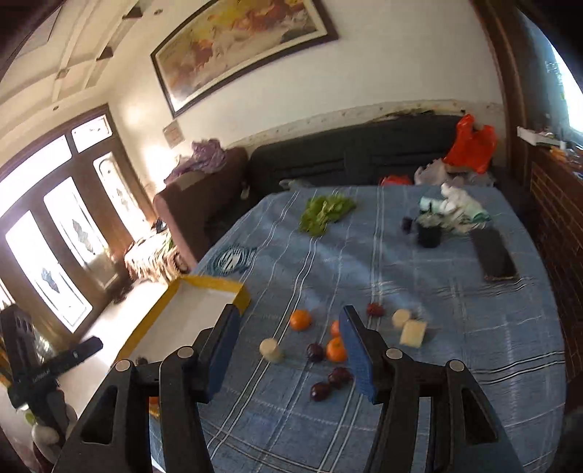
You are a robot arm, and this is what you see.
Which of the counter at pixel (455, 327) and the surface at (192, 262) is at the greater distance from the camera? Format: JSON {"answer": "surface at (192, 262)"}
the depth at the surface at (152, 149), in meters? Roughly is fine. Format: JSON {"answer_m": 2.37}
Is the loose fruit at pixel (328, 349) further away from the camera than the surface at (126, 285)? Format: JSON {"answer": false}
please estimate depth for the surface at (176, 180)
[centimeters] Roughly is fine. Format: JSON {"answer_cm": 139}
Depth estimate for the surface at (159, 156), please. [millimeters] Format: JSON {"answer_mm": 2412}
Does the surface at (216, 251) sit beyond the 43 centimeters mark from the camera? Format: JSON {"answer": true}
